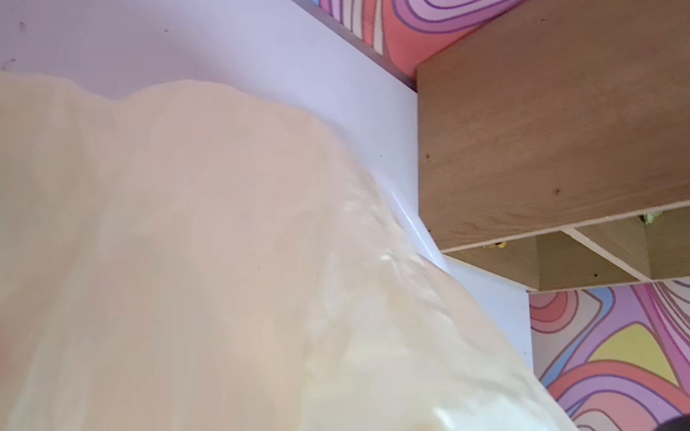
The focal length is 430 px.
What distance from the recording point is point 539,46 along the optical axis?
0.533 metres

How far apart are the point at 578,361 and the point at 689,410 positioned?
0.483 ft

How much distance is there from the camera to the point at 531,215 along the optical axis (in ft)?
1.593

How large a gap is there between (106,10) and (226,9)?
0.119m

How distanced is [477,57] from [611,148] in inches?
8.18

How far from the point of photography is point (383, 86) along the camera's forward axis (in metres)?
0.593

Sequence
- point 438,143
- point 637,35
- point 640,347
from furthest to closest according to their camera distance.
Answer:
point 640,347 > point 438,143 > point 637,35

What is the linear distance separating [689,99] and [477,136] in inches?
7.72

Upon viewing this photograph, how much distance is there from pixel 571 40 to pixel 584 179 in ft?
0.490

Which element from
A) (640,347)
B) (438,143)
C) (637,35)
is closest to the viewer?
(637,35)

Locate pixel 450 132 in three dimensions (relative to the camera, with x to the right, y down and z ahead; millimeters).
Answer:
(131, -97, 588)

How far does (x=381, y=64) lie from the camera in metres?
0.624

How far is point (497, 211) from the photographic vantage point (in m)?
0.514

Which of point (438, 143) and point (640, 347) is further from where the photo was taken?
point (640, 347)

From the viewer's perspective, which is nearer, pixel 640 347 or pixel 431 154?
pixel 431 154

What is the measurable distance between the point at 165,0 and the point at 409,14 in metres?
0.313

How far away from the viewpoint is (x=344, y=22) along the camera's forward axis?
58.1cm

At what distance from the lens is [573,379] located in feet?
2.475

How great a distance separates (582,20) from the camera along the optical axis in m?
0.507

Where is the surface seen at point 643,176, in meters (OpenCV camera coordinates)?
(0.265, -0.029, 0.425)

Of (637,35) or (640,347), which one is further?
(640,347)

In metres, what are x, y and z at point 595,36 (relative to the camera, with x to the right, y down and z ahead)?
(0.251, -0.167, 0.491)

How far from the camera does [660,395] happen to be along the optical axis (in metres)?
0.675
